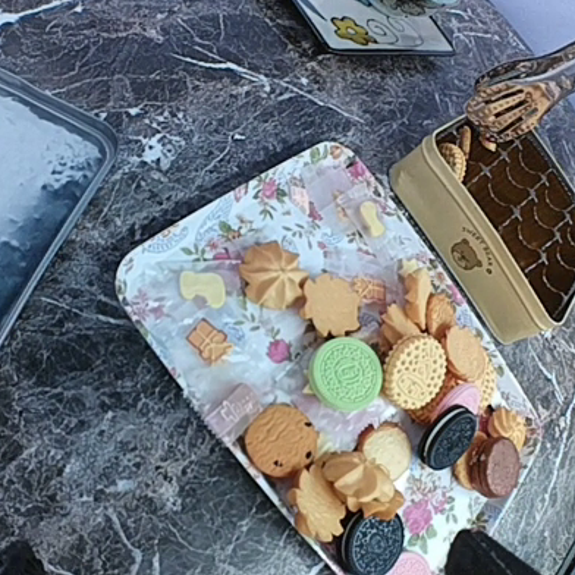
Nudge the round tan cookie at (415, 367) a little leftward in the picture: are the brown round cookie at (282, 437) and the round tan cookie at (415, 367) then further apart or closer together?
Closer together.
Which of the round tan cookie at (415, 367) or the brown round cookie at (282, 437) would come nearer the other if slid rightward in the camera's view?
The brown round cookie.
